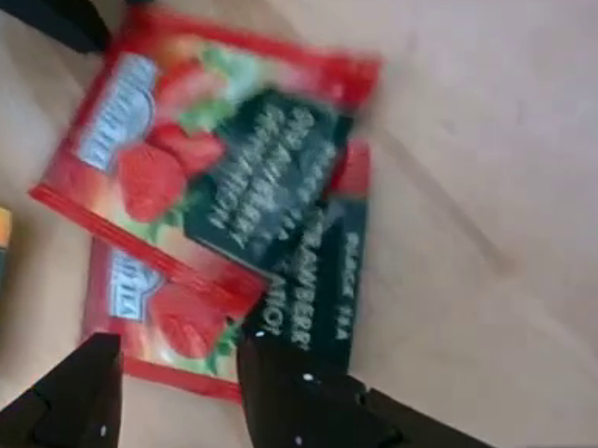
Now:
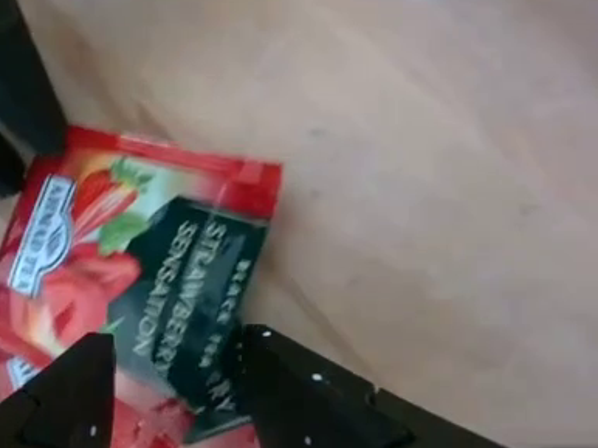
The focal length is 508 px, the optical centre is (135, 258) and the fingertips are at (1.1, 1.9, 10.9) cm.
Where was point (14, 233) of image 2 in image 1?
[92, 107]
